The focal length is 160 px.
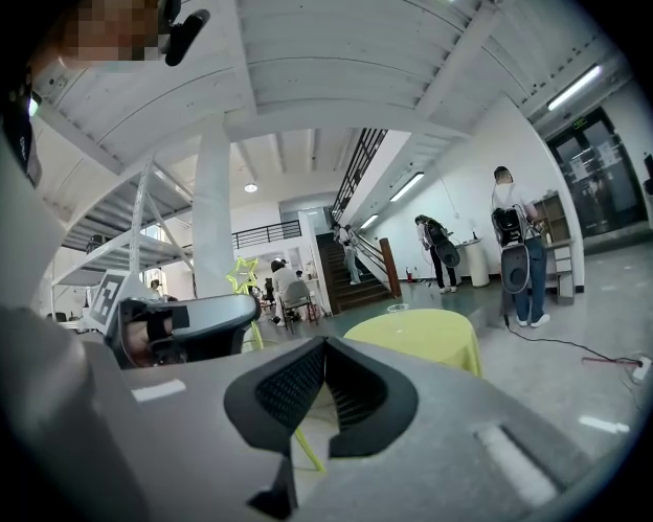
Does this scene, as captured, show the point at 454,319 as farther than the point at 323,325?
No

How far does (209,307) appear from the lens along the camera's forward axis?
0.11 meters

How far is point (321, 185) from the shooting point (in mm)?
7337

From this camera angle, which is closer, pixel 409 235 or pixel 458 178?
pixel 458 178

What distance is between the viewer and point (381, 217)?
5.04 metres

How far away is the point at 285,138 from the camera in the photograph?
16.533 feet

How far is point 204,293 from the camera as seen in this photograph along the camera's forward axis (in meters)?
0.84

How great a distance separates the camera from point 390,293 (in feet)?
10.21

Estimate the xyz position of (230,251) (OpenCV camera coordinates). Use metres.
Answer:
(-0.725, -0.070, 1.093)

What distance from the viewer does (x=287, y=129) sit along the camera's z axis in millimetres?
1297

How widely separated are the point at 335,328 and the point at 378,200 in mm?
3589

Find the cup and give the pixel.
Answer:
[399, 307]

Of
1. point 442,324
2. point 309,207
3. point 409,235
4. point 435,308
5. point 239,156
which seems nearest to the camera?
point 442,324

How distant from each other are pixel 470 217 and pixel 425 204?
1.15 metres

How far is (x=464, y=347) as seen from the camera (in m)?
0.38

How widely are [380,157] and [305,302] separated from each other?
9.207 feet

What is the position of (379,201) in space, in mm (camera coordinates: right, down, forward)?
(1493, -1687, 4182)

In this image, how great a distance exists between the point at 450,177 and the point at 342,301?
321.3 cm
